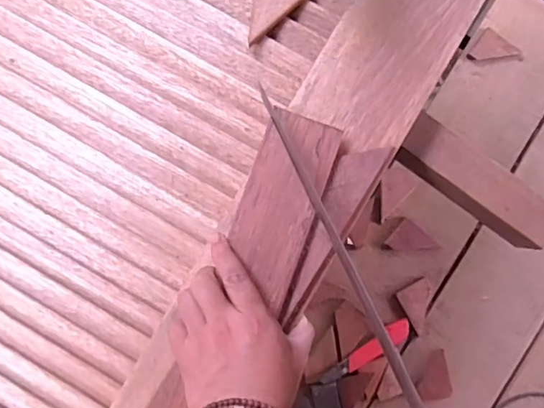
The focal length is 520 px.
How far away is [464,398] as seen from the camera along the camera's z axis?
948 millimetres

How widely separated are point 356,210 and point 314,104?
107 millimetres

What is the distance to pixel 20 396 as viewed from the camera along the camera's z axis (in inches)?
20.04

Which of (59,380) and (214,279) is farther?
(59,380)

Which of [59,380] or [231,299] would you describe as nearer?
[231,299]

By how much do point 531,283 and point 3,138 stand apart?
0.872m

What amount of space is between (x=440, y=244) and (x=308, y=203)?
58.1 cm

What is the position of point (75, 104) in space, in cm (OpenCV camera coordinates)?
(-19.2, -9.8, 51.3)

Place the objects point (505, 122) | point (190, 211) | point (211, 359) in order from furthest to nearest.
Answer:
point (505, 122) > point (190, 211) > point (211, 359)

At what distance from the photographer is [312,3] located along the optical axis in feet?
1.632

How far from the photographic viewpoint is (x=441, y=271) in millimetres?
958

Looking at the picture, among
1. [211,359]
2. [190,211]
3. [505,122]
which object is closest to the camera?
[211,359]

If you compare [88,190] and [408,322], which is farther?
[408,322]

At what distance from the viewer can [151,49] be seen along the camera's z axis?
51.0 centimetres

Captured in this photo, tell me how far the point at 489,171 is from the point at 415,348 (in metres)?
0.521

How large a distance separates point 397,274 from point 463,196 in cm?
44.7

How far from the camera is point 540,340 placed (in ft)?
3.098

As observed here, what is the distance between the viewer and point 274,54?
50.3 cm

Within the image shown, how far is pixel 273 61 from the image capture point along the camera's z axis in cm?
50.2

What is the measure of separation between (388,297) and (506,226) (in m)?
0.456

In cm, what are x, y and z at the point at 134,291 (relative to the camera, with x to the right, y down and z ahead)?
(-13.1, 8.4, 50.7)

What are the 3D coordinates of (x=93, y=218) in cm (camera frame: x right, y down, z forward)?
(-17.3, 1.4, 51.2)

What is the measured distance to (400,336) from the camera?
944mm
